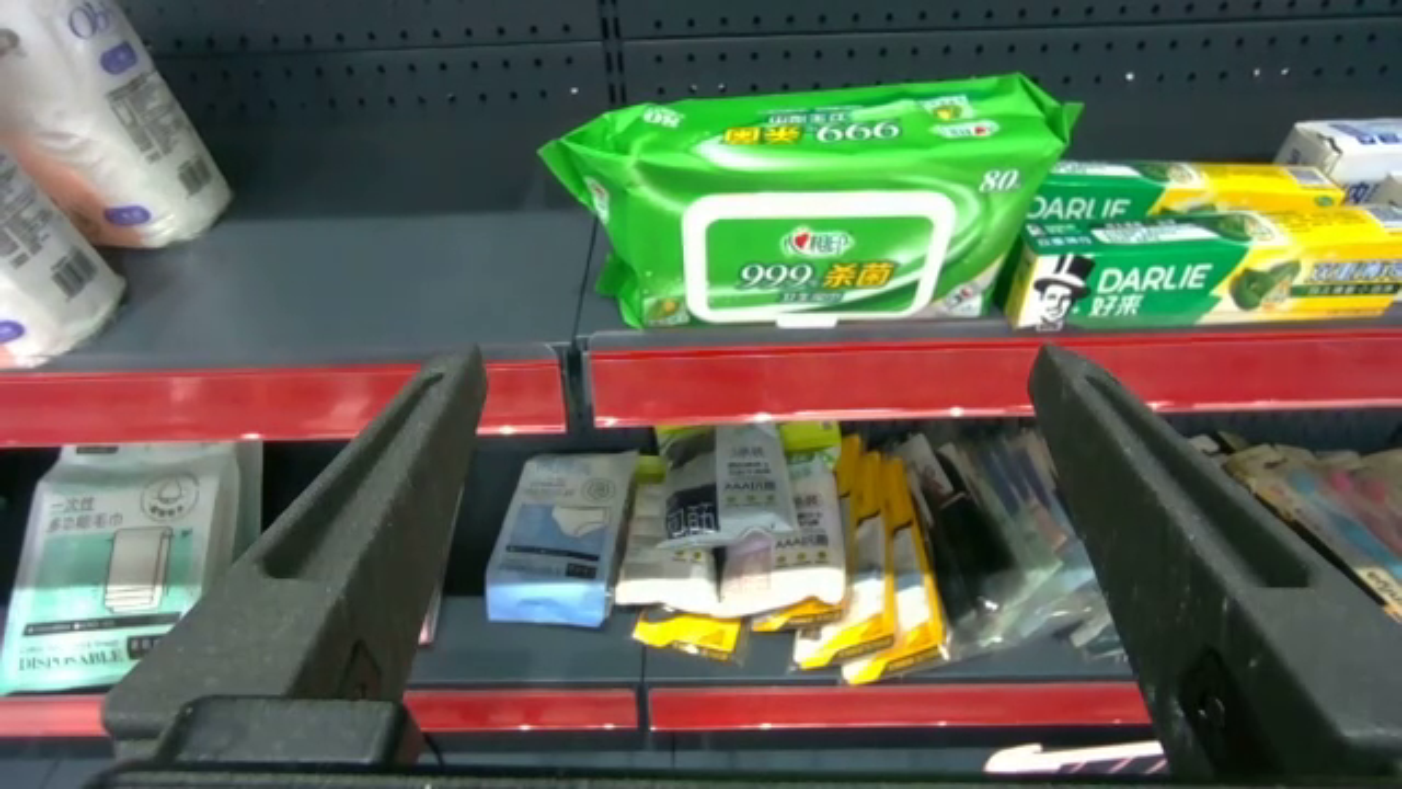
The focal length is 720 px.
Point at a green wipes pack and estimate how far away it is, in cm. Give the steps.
Pixel: (805, 209)
Endpoints: (602, 225), (1035, 191)
Size in the image = √((1035 − 602)² + (225 − 191)²) = 434 px
Physical size ≈ 20.0 cm
Depth = focal length × physical size ÷ size in the image = 720 × 20.0 ÷ 434 = 33.2 cm
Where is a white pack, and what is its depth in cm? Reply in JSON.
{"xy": [99, 134], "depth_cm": 40.7}
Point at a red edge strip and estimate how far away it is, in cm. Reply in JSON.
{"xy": [1067, 702], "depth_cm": 76.0}
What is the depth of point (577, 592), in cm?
71.6
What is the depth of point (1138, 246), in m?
0.371
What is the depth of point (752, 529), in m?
0.681
